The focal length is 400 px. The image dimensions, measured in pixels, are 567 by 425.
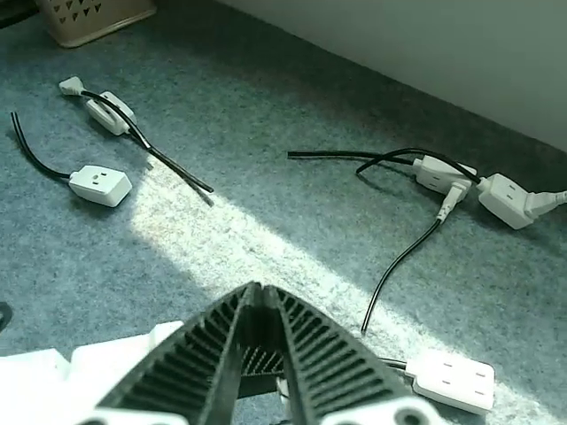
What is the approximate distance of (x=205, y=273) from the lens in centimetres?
33.4

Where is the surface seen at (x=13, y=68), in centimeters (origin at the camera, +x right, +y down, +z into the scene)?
(-34.8, -18.0, 49.5)

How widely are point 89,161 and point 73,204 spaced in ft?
0.188

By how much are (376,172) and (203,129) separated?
7.54 inches

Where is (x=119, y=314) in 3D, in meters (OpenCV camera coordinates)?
(-0.137, 0.079, 0.314)

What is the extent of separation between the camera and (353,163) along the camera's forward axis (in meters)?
0.412

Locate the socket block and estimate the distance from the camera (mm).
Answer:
[452,378], 280 mm

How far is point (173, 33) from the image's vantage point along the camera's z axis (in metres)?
0.545

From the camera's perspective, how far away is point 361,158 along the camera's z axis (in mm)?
416

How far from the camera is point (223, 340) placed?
0.100m

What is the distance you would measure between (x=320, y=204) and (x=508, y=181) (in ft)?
0.558

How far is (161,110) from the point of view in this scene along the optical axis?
45.4cm

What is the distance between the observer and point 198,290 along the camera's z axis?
32.6 cm

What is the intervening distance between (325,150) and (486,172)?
164 mm

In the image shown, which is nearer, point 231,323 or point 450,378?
point 231,323

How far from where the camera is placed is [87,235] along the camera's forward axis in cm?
35.5

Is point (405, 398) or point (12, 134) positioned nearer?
point (405, 398)

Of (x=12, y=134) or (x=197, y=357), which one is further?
(x=12, y=134)
